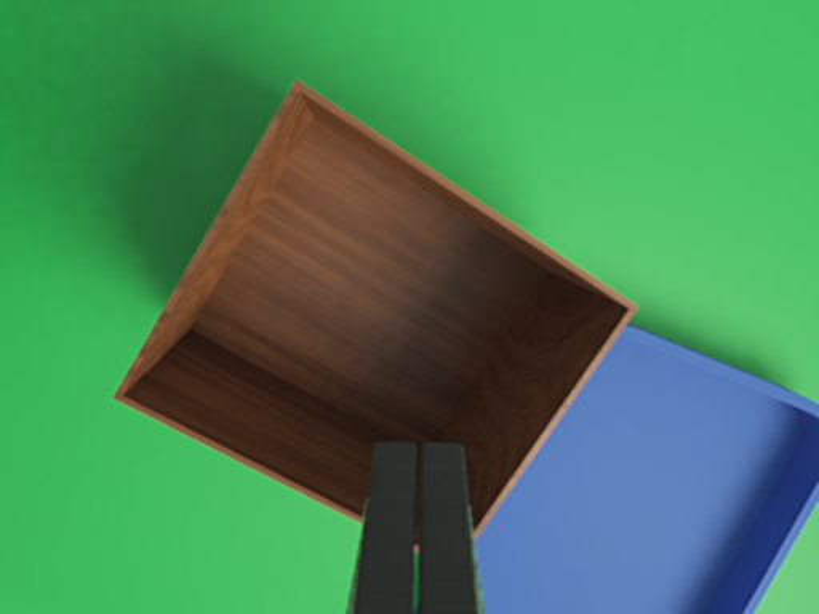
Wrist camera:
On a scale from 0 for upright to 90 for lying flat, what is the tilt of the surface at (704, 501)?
90°
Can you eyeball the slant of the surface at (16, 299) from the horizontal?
0°
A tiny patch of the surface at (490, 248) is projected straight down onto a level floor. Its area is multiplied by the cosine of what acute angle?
1°
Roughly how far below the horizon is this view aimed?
76°
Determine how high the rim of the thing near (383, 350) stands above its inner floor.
67 mm
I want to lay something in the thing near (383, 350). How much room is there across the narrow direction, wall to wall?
86 mm
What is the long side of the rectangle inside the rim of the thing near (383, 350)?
100 mm
